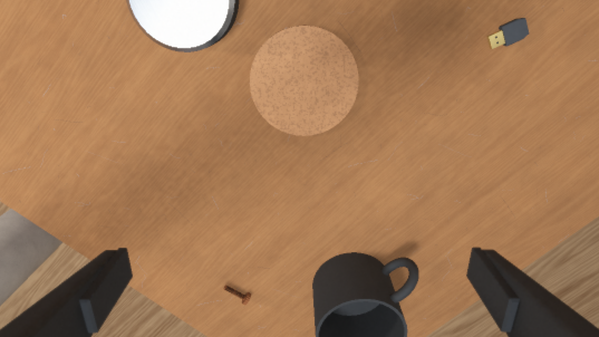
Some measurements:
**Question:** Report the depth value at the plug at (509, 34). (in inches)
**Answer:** 13.3 inches

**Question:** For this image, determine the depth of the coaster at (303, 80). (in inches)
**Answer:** 14.0 inches

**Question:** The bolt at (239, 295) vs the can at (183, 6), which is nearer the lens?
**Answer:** the can

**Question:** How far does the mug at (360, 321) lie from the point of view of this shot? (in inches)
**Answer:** 17.8 inches

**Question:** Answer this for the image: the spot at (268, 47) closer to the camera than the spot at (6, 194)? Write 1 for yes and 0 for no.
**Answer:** 1

